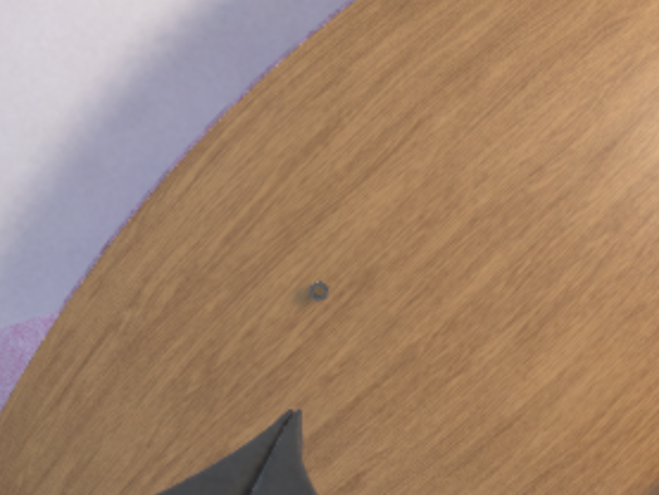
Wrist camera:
The distance between the lens and the point at (622, 434) is 0.398 m.
In camera coordinates, the point at (174, 32) has a depth of 0.748 m.
Measured from the camera, the farther of the point at (58, 260) and the point at (220, 420) is the point at (58, 260).
The distance from the camera to the point at (396, 317) comes out to 0.413 m.
Seen from the camera, the point at (319, 355) lies at a depth of 0.420 m.
The direct distance between the point at (220, 420) and the point at (548, 103) works out to 0.446 m.
The 3D distance between the point at (396, 317) and the point at (319, 355) comes to 0.079 m.
Seen from the camera, the point at (548, 103) lies at a depth of 0.395 m.
